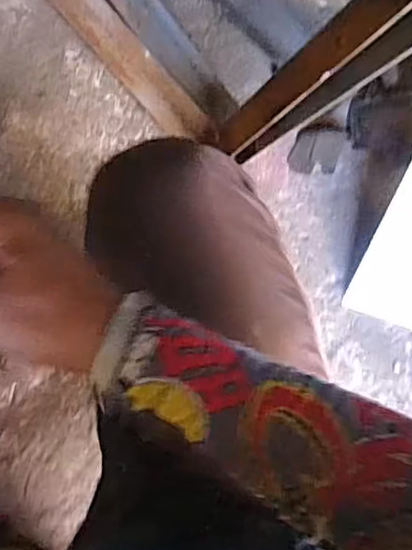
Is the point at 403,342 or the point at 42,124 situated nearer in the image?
the point at 42,124

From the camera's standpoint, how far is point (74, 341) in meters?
0.301

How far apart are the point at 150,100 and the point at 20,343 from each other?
525mm

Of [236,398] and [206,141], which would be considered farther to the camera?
[206,141]

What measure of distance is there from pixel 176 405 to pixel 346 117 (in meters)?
0.604

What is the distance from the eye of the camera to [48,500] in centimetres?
74.2

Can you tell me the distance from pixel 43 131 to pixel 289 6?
34.8cm

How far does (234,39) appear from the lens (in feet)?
2.498

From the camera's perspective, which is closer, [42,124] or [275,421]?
[275,421]

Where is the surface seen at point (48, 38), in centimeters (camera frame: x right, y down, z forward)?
(-20.4, -30.7, 72.6)

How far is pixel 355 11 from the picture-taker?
513 millimetres

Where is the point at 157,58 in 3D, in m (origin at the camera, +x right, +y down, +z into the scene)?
(-0.064, -0.283, 0.745)

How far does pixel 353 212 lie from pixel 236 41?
27.3cm

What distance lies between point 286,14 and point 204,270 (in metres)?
0.462

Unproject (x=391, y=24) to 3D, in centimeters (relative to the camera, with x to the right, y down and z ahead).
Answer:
(15.0, -20.6, 48.2)

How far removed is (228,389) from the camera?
295mm

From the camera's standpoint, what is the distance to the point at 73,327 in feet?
0.985

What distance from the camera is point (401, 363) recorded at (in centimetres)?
83.0

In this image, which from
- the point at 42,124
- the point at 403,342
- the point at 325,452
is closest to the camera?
the point at 325,452

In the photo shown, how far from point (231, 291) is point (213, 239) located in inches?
1.49

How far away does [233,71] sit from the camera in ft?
2.558

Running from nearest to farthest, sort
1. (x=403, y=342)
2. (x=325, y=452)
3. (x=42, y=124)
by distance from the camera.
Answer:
(x=325, y=452), (x=42, y=124), (x=403, y=342)

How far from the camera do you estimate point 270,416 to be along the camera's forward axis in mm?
296
